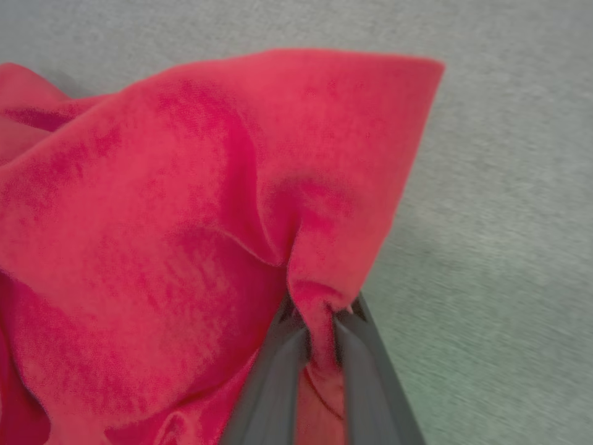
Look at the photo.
[INFO] depth to pixel (231, 32) (millimetres): 149
[INFO] depth to pixel (30, 44) (millimetres): 167
[INFO] depth to pixel (565, 367) (millimetres): 113
